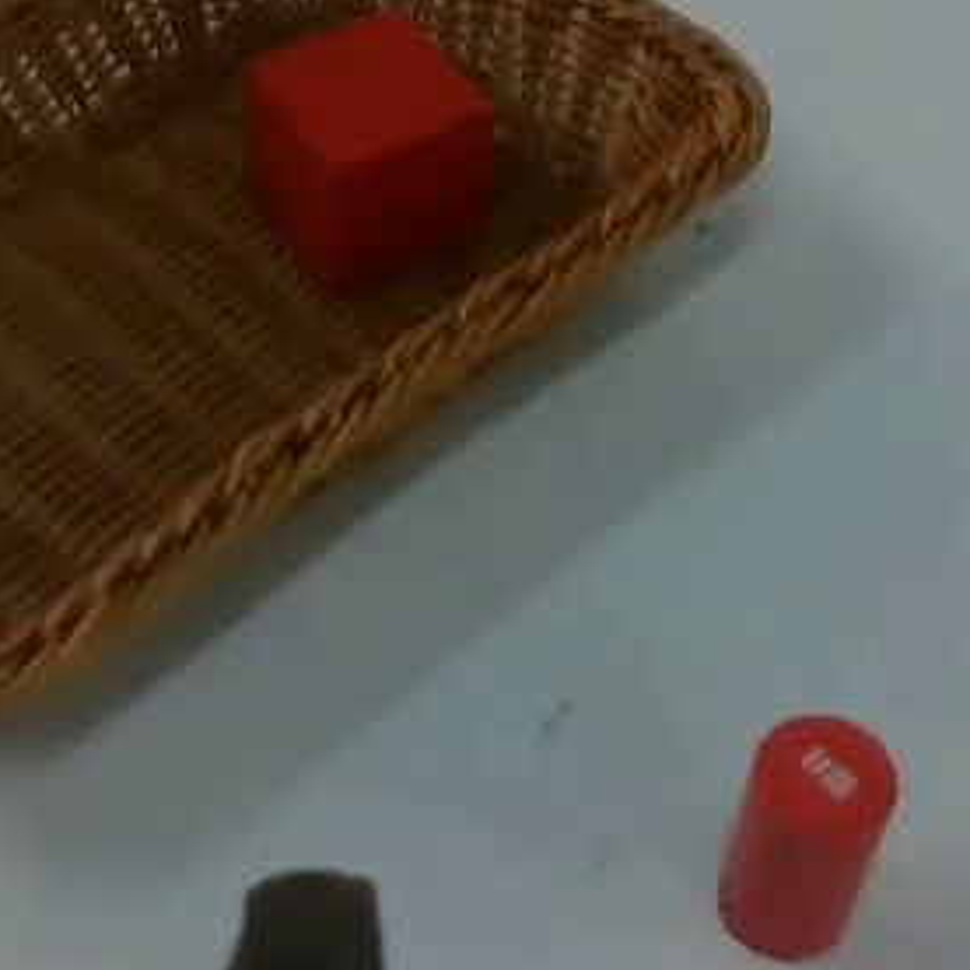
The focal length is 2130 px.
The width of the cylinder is 0.028 m.
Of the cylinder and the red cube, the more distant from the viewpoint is the red cube.
